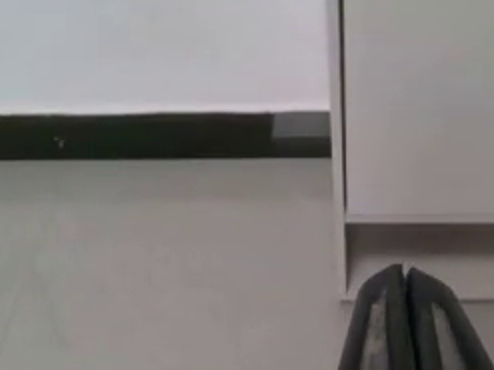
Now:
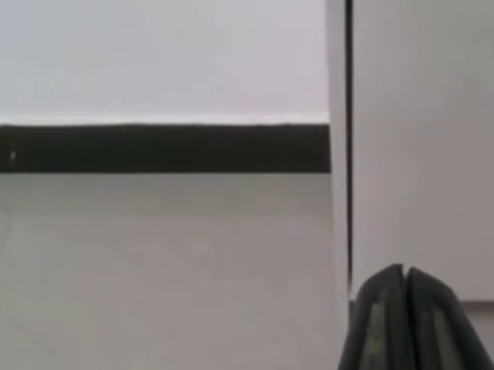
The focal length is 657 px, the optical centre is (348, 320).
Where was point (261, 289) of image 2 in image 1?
[270, 244]
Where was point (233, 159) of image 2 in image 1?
[246, 145]
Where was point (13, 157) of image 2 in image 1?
[61, 144]
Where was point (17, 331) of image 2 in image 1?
[64, 277]
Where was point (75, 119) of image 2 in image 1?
[115, 109]
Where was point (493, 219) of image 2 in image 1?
[453, 138]
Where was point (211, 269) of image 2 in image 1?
[228, 229]
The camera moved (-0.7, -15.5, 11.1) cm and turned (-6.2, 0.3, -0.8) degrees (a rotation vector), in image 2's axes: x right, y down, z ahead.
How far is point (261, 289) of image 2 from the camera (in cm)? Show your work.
In image 1: (270, 244)
Lens distortion: small
Corrected for the turn = (270, 244) rotated by (6.2, -0.3, 0.8) degrees = (267, 170)
Parallax in y = 170 - 289 = -119 px
Pixels from centre = 170 - 320 = -150 px
Depth = (focal length × move down - pixels from centre × move ahead) / parallax = (657 × (-15.5) - (-150) × 11.1) / (-119) = (-10183.5 - (-1665)) / (-119) = -8518.5 / (-119) = 71.6 cm
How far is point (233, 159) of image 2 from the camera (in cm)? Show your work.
In image 1: (246, 145)
Lens distortion: small
Corrected for the turn = (246, 145) rotated by (6.2, -0.3, 0.8) degrees = (242, 65)
Parallax in y = 65 - 159 = -94 px
Pixels from centre = 65 - 320 = -255 px
Depth = (focal length × move down - pixels from centre × move ahead) / parallax = (657 × (-15.5) - (-255) × 11.1) / (-94) = (-10183.5 - (-2830.5)) / (-94) = -7353 / (-94) = 78.2 cm
